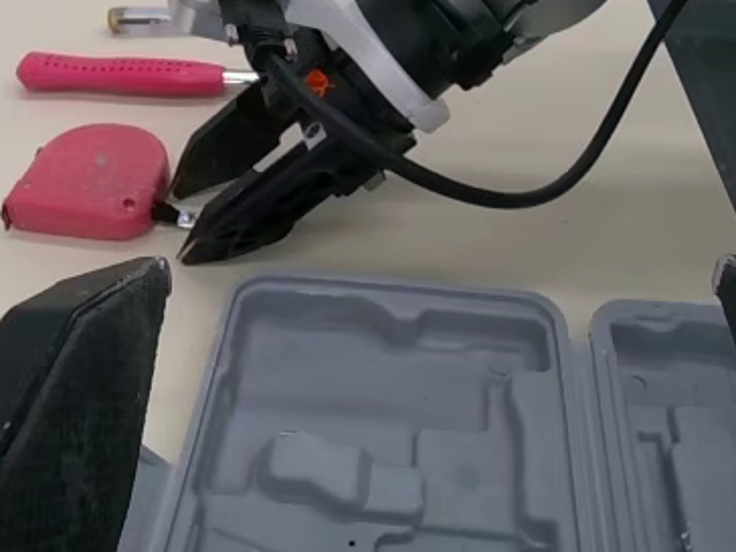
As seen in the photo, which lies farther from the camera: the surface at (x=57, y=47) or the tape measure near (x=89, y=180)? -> I think the surface at (x=57, y=47).
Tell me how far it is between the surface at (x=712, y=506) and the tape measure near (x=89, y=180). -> My estimate is 25.8cm.
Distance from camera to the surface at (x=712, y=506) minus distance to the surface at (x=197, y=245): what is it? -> I'd say -7.0cm.
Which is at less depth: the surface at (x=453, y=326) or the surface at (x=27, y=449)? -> It looks like the surface at (x=27, y=449) is nearer.
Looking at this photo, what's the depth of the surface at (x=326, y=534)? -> It's roughly 23.6cm from the lens.
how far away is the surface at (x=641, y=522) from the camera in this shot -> Looks like 23.2cm.
